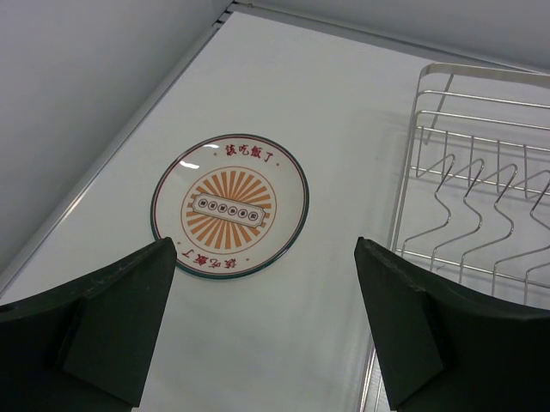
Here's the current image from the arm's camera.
Give me the depth of the spot at pixel <105, 56>.
Approx. 50.1 centimetres
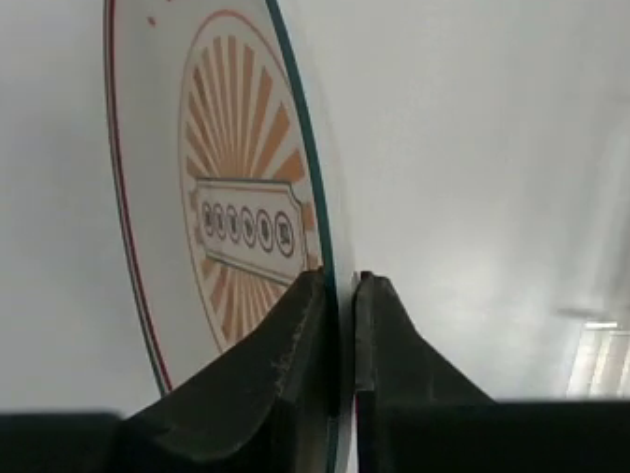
Give me the depth of the spot at pixel <320, 55>.
Approx. 35.6 centimetres
